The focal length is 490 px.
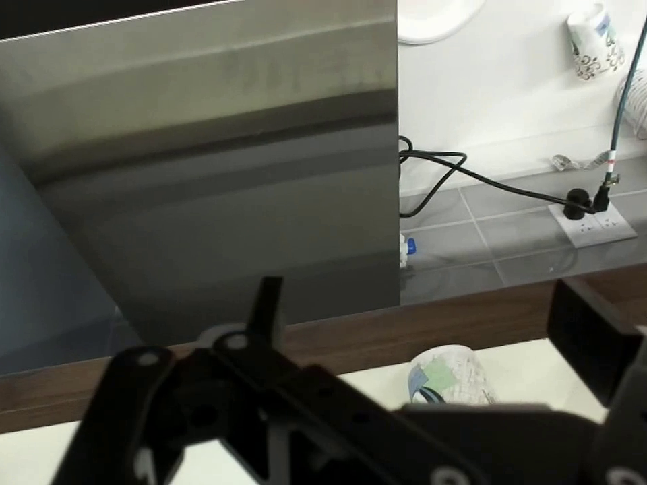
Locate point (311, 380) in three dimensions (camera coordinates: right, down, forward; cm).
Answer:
(-0.2, 2.6, 9.4)

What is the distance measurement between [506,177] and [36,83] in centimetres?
86.6

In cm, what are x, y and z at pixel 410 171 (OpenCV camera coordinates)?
(18.0, -14.7, 102.2)

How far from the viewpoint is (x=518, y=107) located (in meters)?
1.01

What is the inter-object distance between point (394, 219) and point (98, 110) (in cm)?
33.4

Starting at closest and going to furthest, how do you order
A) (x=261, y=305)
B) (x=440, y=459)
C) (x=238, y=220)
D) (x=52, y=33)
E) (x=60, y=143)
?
1. (x=440, y=459)
2. (x=261, y=305)
3. (x=52, y=33)
4. (x=60, y=143)
5. (x=238, y=220)

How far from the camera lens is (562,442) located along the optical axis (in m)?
0.09

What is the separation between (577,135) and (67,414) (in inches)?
42.37

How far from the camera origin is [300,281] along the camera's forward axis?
0.65 metres

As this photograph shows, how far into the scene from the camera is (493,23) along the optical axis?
88.6 centimetres

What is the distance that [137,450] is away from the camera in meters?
0.08

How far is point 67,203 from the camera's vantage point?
0.51 m

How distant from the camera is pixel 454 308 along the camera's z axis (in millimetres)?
446

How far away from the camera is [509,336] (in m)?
0.42

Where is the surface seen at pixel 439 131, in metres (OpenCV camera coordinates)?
(0.238, -0.229, 1.022)

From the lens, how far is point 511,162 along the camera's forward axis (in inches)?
41.12

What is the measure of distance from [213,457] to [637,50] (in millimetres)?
1014

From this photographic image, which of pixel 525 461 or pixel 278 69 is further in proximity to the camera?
pixel 278 69

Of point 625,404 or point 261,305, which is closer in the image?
point 625,404

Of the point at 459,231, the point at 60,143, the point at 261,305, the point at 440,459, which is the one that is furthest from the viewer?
the point at 459,231

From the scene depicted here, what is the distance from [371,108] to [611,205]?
686mm

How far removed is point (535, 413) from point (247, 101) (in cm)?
41.0

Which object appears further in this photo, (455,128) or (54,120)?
(455,128)
